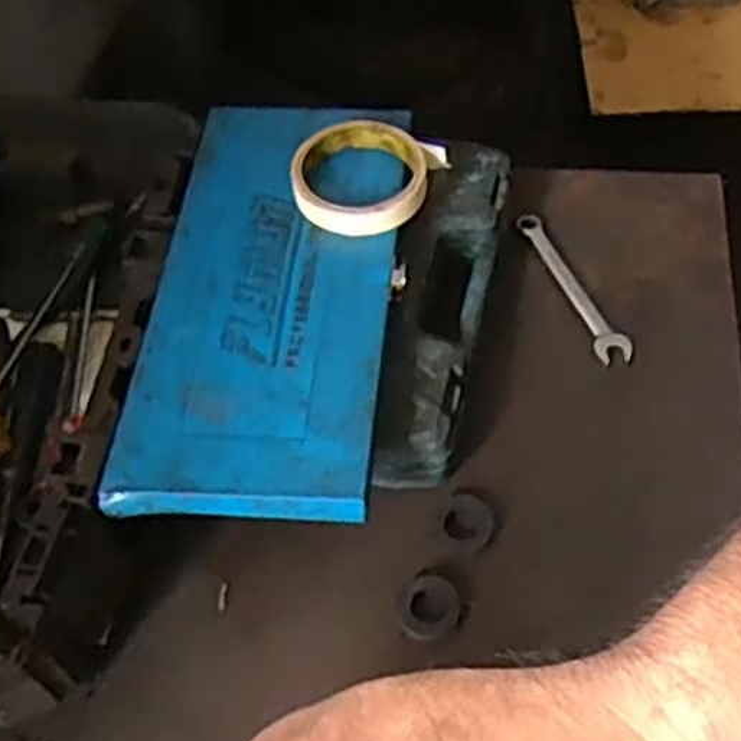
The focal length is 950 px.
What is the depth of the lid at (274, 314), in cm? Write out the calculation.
Opposite edges: (279, 110), (229, 517)
Real size across the line of sight: about 25.9 cm
Apparent size = sqrt((279 - 229)^2 + (517 - 110)^2) = 410 px
Distance = focal length * real size / apparent size = 950 * 25.9 / 410 = 60.0 cm
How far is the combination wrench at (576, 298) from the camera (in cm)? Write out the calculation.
Opposite edges: (519, 217), (629, 364)
Real size across the line of sight: about 13.5 cm
Apparent size = sqrt((629 - 519)^2 + (364 - 217)^2) = 184 px
Distance = focal length * real size / apparent size = 950 * 13.5 / 184 = 69.7 cm
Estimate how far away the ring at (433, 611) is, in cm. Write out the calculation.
Opposite edges: (428, 571), (428, 642)
Real size across the line of sight: about 4.2 cm
Apparent size = 642 - 571 = 71 px
Distance = focal length * real size / apparent size = 950 * 4.2 / 71 = 56.2 cm
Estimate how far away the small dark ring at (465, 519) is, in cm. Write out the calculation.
Opposite edges: (465, 490), (465, 557)
Real size across the line of sight: about 4.1 cm
Apparent size = 557 - 490 = 67 px
Distance = focal length * real size / apparent size = 950 * 4.1 / 67 = 58.1 cm
